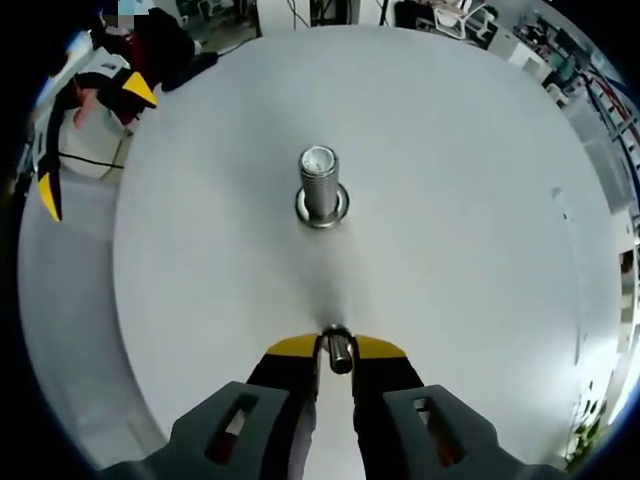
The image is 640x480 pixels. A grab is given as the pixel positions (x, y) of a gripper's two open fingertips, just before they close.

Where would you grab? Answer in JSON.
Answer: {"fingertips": [[285, 193], [355, 188]]}

